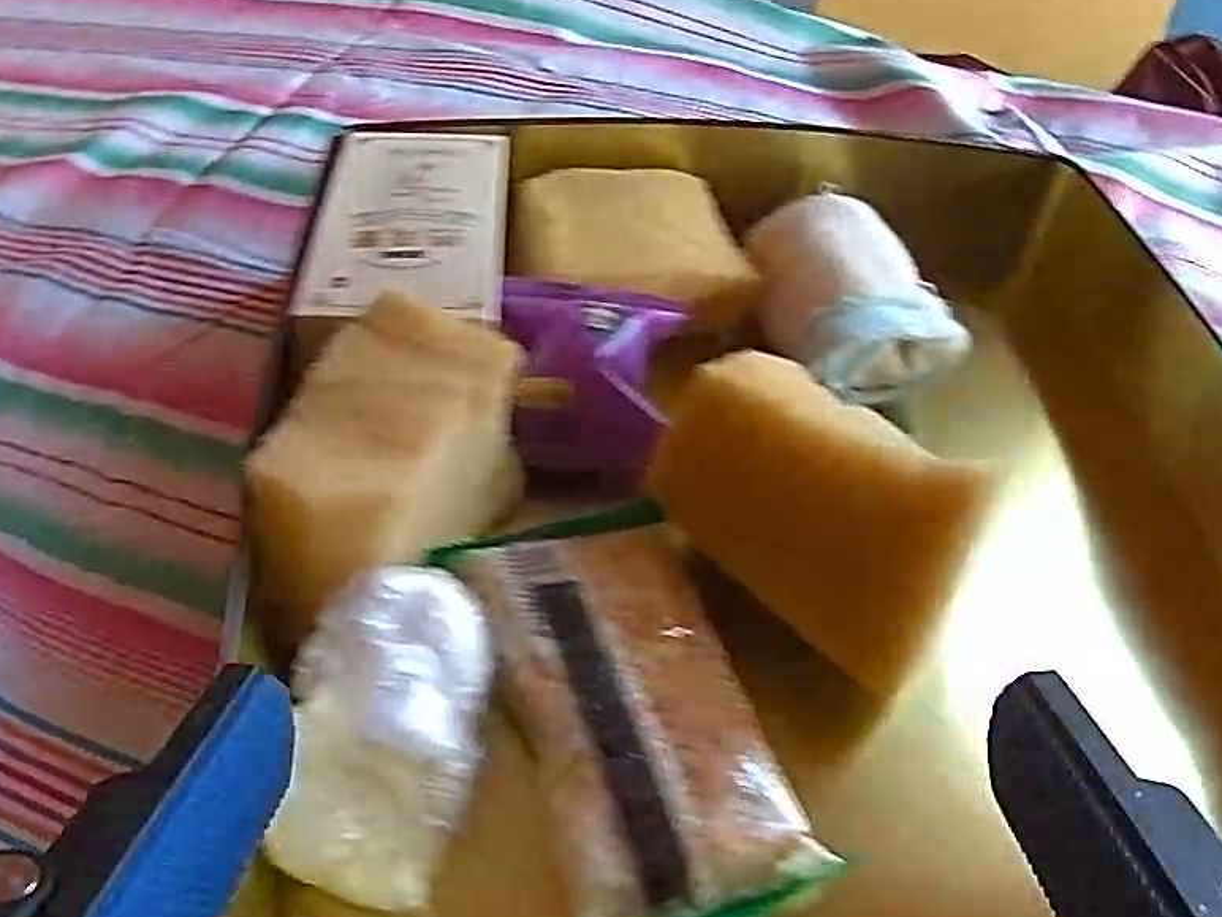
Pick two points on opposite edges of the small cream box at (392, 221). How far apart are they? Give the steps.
Real size ≈ 5.5 cm
Endpoints: (312, 219), (505, 226)
Size in pixels = sqrt((505 - 312)^2 + (226 - 219)^2) = 193 px
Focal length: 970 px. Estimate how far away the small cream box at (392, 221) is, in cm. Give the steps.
Depth = focal length * real size / size in pixels = 970 * 5.5 / 193 = 27.6 cm
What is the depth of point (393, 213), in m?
0.266
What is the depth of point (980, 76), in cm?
58.2
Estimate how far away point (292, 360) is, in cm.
22.6
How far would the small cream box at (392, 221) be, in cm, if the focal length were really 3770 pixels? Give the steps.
Depth = focal length * real size / size in pixels = 3770 * 5.5 / 193 = 107.4 cm
